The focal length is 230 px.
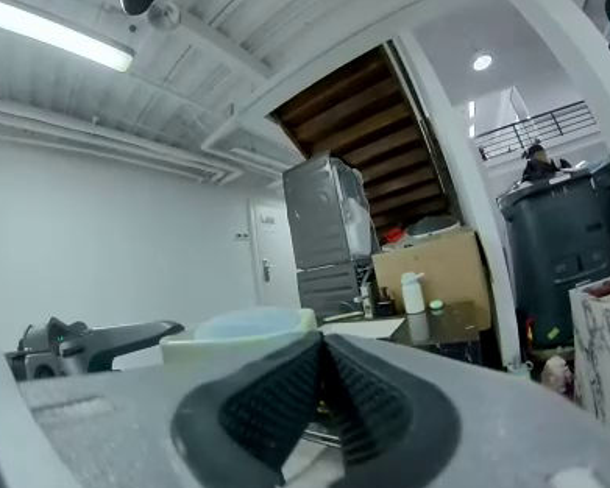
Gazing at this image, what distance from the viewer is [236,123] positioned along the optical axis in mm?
2191

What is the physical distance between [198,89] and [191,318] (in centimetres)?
248.1

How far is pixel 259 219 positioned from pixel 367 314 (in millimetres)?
2867

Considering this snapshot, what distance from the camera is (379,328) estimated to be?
974 millimetres

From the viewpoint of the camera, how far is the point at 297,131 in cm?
247.1

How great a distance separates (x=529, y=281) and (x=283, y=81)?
2.334 meters

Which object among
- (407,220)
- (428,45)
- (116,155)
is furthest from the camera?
(407,220)

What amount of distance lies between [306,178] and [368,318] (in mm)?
1187

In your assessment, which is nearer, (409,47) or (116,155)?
(409,47)

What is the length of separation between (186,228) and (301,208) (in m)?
1.708

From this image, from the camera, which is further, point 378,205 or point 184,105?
point 378,205

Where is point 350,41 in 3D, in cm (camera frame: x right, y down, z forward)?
(32.7, -152.4, 138.6)

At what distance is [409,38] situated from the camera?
1278 mm

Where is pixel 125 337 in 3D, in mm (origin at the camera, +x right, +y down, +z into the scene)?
(-164, 88, 185)

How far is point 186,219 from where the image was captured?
280.7cm

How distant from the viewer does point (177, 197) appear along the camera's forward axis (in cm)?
273.9

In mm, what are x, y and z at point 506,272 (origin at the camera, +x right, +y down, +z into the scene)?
(1079, 178, 1033)

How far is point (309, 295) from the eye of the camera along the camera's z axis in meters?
1.859

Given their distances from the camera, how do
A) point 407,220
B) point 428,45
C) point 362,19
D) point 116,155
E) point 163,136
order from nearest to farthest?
1. point 362,19
2. point 428,45
3. point 116,155
4. point 163,136
5. point 407,220

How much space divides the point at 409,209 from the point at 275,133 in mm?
2056

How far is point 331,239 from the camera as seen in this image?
174.3 cm

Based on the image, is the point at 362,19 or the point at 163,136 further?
the point at 163,136

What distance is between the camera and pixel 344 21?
131.0 centimetres
